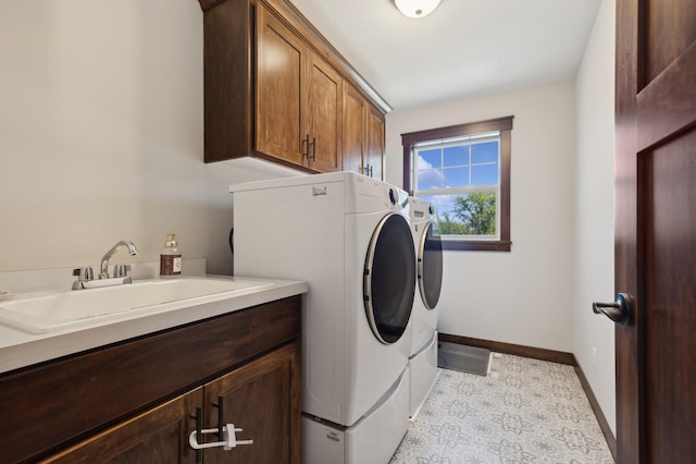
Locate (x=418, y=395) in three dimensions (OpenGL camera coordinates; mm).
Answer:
(424, -990, -1869)

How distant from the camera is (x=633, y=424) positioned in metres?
0.64

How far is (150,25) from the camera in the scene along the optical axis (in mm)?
1399

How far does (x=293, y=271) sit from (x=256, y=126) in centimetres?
74

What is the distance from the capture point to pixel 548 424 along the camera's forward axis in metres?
1.75

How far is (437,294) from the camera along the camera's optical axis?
2.15 meters

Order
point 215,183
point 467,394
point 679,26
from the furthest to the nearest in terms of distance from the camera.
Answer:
point 467,394 → point 215,183 → point 679,26

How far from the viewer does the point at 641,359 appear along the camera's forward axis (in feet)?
2.01

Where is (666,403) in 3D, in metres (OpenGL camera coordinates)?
(0.55, -0.30, -0.54)

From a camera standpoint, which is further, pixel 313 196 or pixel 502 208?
pixel 502 208

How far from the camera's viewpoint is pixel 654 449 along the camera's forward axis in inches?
22.5

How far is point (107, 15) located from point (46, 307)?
3.75 feet

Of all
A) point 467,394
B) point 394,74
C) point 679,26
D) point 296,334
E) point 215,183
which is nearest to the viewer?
point 679,26

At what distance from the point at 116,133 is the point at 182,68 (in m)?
0.49

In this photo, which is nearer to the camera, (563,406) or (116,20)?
(116,20)

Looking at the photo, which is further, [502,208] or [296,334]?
[502,208]

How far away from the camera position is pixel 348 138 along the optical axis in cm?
226

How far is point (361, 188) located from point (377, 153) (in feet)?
5.53

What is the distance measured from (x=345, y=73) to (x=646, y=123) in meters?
1.96

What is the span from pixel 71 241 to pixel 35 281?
0.17 metres

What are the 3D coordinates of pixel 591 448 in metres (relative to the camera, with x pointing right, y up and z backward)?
(1.22, -1.08, -1.55)

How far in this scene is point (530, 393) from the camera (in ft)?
6.82

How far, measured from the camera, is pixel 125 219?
51.2 inches
